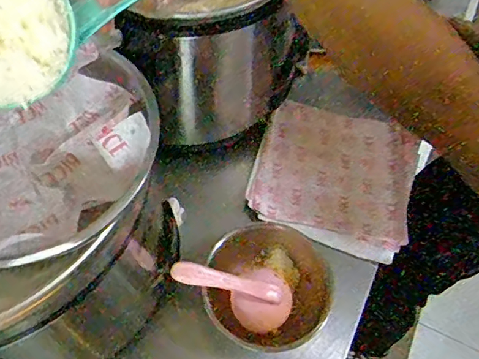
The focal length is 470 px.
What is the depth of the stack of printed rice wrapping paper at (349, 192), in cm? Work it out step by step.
Opposite edges: (254, 159), (408, 200)
Actual span ≈ 29.1 cm
Span in pixels = √((408 - 254)² + (200 - 159)²) = 159 px
Distance = focal length × actual span / span in pixels = 470 × 29.1 / 159 = 86.0 cm
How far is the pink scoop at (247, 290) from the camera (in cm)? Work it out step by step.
Opposite edges: (179, 261), (277, 329)
Actual span ≈ 17.3 cm
Span in pixels = √((277 - 179)² + (329 - 261)²) = 119 px
Distance = focal length × actual span / span in pixels = 470 × 17.3 / 119 = 68.3 cm
